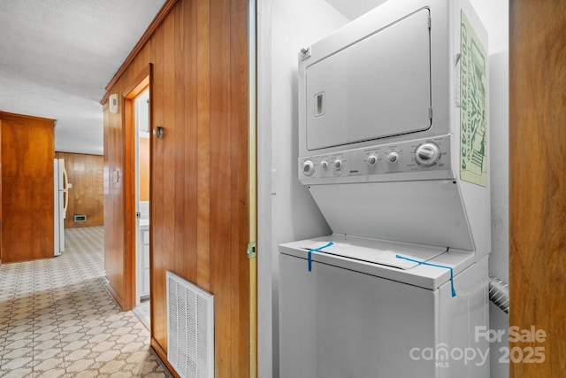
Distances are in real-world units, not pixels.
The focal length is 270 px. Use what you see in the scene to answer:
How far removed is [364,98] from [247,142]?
537mm

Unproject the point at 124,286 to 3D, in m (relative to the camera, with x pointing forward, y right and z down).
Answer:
(2.85, -1.65, 1.01)

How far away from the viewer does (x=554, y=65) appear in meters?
0.44

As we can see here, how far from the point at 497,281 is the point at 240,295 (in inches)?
47.0

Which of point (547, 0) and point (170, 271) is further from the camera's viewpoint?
point (170, 271)

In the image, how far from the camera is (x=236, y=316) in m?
1.27

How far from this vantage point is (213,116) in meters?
1.43

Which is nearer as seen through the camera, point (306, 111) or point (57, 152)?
point (306, 111)

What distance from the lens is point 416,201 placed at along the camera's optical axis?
109 centimetres

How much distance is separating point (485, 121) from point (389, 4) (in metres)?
0.67

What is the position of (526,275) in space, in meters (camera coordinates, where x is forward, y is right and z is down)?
(0.48, 0.42, 0.15)

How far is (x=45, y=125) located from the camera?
15.5ft

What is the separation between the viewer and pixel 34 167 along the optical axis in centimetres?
467

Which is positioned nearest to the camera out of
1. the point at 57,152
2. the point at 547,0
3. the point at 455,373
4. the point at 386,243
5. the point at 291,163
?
the point at 547,0

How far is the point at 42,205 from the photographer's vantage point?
4.77m

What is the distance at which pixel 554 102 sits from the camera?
1.43 feet

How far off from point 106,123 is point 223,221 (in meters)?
2.99

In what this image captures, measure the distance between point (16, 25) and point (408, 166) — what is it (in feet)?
9.32

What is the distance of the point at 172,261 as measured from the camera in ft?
6.01

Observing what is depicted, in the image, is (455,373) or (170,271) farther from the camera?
(170,271)

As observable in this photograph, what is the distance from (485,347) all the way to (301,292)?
872 mm

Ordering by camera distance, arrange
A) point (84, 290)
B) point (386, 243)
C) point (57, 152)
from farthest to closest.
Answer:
point (57, 152) > point (84, 290) > point (386, 243)

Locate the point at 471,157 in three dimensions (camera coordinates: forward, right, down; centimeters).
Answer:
(106, 73, -12)
